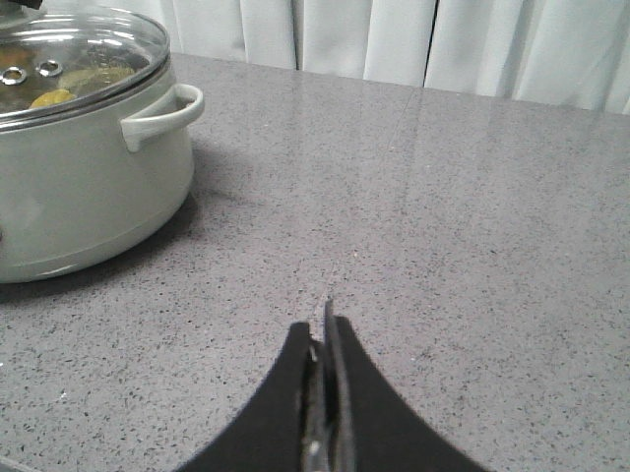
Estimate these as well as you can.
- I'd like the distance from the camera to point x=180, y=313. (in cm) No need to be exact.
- 36 cm
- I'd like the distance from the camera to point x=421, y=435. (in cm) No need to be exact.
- 7 cm
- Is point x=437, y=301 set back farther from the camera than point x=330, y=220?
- No
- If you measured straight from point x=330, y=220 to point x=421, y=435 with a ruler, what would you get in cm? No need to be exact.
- 38 cm
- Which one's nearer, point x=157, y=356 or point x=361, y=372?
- Point x=361, y=372
